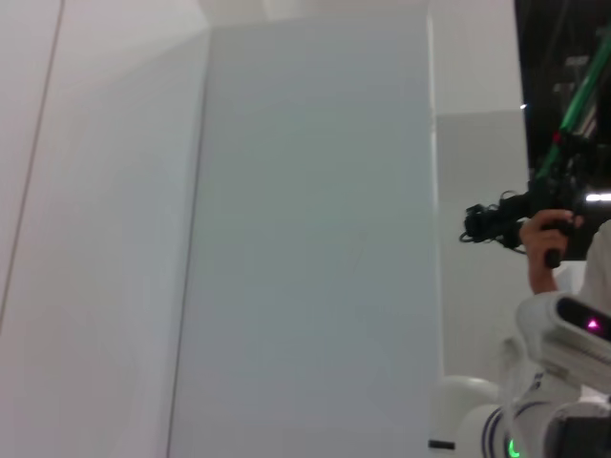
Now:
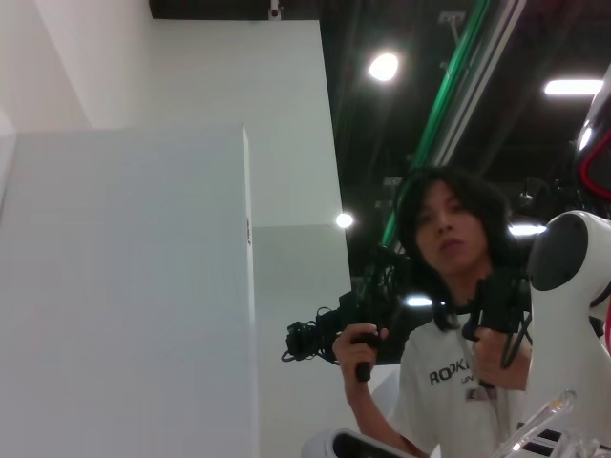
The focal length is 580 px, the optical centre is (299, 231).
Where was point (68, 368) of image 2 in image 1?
[269, 244]
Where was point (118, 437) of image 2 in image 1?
[314, 305]
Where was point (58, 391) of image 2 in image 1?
[262, 263]
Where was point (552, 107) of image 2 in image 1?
out of view
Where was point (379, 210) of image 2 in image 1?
[558, 94]
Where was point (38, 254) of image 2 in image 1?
[237, 142]
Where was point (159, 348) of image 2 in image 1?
[347, 229]
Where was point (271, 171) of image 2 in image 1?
[442, 54]
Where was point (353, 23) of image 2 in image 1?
out of view
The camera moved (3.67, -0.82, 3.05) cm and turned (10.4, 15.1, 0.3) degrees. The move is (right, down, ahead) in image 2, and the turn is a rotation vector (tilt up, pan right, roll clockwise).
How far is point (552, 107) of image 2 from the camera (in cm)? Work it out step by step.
Same point in image 1: out of view, so can't triangulate
Depth by eye ≈ 380.3 cm
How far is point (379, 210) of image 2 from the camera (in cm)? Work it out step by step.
Same point in image 1: (558, 94)
Lens distortion: small
With the camera's turn undone = (558, 94) rotated by (-10.4, -15.1, -0.3) degrees = (386, 207)
Shift in x = 386 − 379 = 7 px, too small to triangulate
Depth by eye ≈ 505.1 cm
